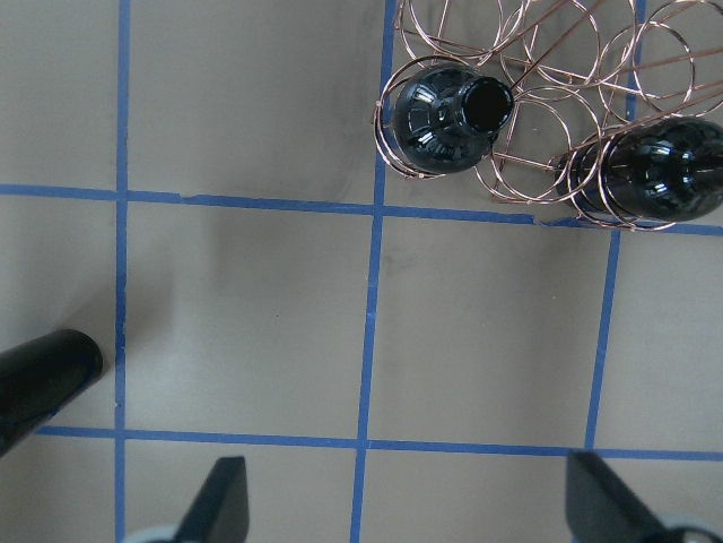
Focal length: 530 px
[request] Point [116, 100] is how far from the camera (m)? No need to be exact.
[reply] 0.49 metres.
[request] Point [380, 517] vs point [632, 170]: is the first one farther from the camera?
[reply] Yes.
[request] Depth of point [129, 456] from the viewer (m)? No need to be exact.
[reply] 0.53 metres.
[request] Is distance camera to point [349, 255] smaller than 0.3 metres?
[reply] No.
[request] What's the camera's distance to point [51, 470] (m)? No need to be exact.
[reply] 0.53 metres.
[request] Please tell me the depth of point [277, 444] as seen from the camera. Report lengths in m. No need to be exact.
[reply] 0.53 metres.
